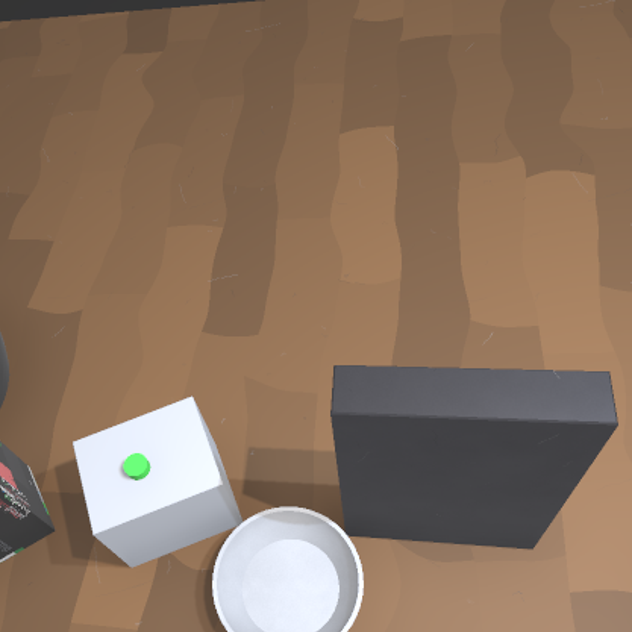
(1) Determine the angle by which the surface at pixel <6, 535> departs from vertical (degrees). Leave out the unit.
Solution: 0
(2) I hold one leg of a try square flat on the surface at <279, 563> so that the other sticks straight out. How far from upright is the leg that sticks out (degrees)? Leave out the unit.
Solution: 0
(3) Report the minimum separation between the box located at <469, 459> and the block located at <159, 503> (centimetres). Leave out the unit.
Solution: 7
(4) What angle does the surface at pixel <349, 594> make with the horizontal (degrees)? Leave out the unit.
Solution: 57
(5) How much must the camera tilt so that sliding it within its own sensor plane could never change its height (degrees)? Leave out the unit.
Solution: 35
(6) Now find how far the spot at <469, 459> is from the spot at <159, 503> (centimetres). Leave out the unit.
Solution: 18
